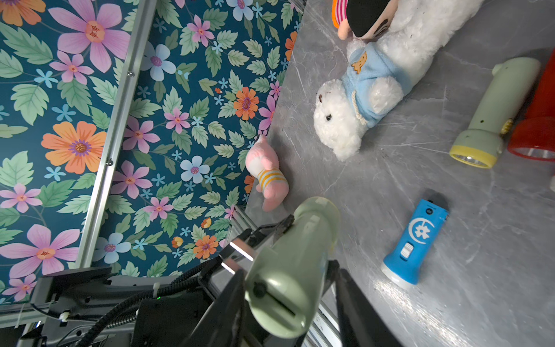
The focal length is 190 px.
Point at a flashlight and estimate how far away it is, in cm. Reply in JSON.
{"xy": [294, 265], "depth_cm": 9.8}
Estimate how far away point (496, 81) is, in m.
0.23
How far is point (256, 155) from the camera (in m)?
0.52
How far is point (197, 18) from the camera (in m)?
0.52
